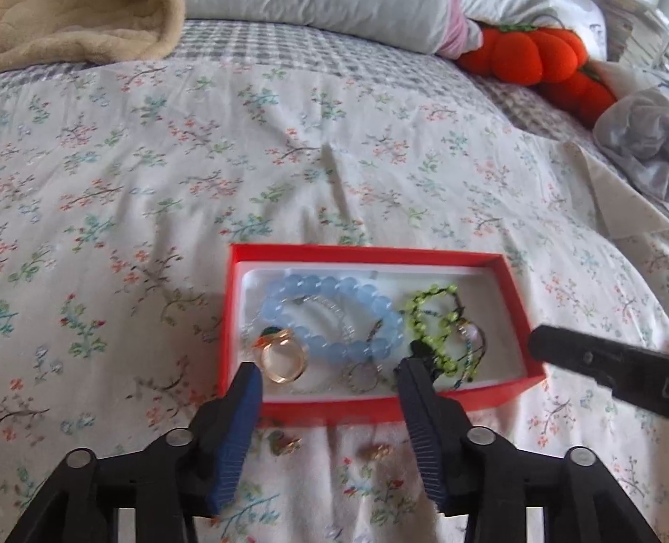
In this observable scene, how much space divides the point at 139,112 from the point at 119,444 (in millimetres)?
360

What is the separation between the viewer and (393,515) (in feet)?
0.547

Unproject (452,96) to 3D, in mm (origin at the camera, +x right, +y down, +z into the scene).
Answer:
(181, -267, 465)

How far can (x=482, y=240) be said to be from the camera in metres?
0.316

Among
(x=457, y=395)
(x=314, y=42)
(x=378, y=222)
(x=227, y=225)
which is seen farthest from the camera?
(x=314, y=42)

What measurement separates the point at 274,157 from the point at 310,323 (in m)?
0.227

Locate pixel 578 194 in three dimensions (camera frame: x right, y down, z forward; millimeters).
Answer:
(385, -121, 444)

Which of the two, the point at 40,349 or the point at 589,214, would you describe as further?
the point at 589,214

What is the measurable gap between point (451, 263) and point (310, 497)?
17.0 centimetres

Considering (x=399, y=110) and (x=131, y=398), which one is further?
(x=399, y=110)

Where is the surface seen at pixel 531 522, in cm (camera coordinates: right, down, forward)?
(13.4, 17.1, 16.3)

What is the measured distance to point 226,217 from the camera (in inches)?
10.62

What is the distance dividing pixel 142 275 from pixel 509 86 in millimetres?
807

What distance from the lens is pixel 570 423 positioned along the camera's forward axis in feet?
0.708

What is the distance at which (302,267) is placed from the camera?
0.208 m

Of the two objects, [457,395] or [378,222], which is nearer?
[457,395]

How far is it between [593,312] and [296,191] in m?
0.332

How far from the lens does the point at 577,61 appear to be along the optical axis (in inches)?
22.15

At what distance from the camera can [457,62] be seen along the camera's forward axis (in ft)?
2.213

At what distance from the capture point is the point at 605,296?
0.313 m

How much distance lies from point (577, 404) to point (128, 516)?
335mm

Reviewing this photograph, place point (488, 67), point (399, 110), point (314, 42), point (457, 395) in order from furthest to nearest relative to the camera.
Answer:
point (488, 67) → point (314, 42) → point (399, 110) → point (457, 395)

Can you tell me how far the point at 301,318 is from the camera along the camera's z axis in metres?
0.196
